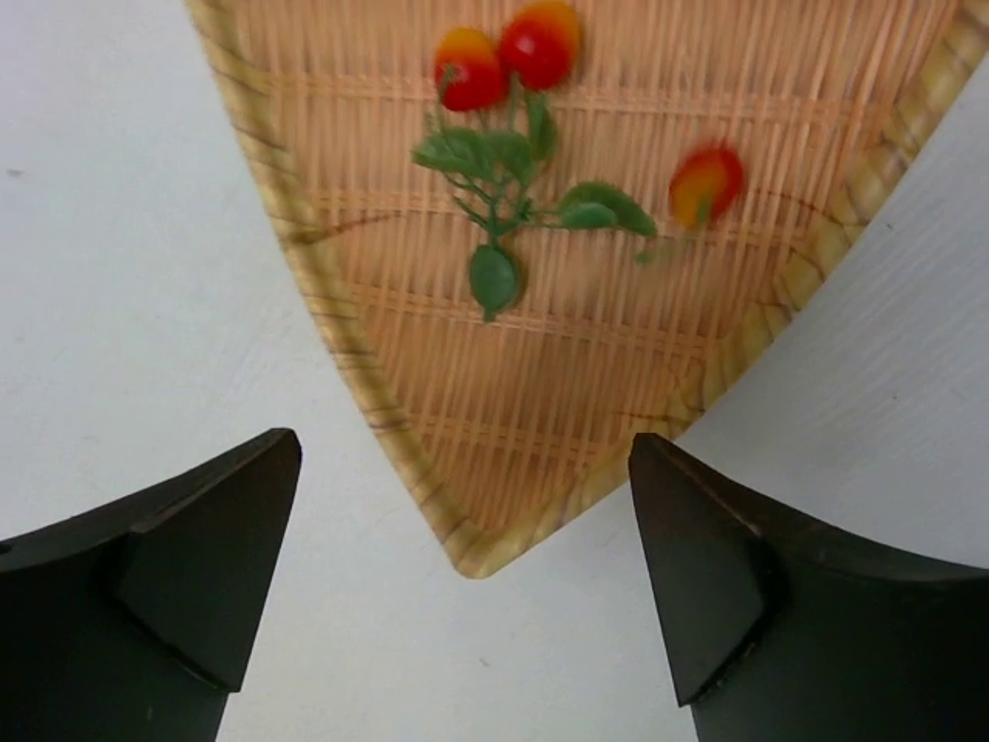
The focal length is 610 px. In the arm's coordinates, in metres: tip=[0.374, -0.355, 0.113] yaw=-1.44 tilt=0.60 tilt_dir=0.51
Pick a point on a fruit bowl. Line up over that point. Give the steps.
Fruit bowl: at (294, 231)
Going straight down, the gripper lands at: (524, 351)
Offset right in the picture ~ -0.081 m
Offset up in the picture ~ 0.043 m
Picture right, in the arm's axes = (cos(yaw), sin(yaw)) = (cos(-1.44), sin(-1.44)) = (0.130, -0.991)
Picture up, in the arm's axes = (-sin(yaw), cos(yaw)) = (0.991, 0.130)
Move = offset right * picture right + offset up * picture up = -0.081 * (0.130, -0.991) + 0.043 * (0.991, 0.130) = (0.032, 0.086) m
New position = tip + move = (0.374, -0.355) + (0.032, 0.086) = (0.406, -0.269) m
Distance to move = sqrt(0.032**2 + 0.086**2) = 0.092 m
Lined up before moving (within 0.02 m)? 0.092 >= 0.02, so no
